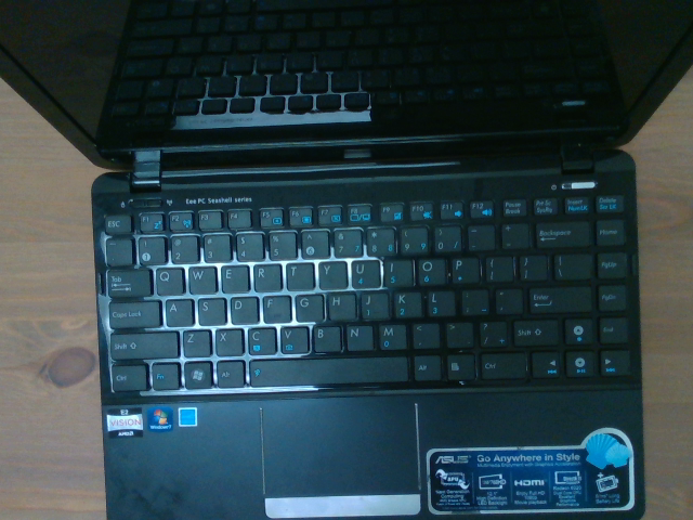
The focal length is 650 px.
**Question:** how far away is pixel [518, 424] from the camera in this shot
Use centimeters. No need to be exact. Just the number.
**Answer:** 30

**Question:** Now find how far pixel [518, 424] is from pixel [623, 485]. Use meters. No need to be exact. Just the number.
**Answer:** 0.05

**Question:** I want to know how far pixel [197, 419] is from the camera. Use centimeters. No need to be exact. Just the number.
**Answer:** 31

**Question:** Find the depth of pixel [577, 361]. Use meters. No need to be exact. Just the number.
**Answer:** 0.30

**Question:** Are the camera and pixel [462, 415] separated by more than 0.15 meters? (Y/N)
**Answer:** Y.

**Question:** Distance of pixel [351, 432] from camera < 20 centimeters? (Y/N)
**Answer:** N.

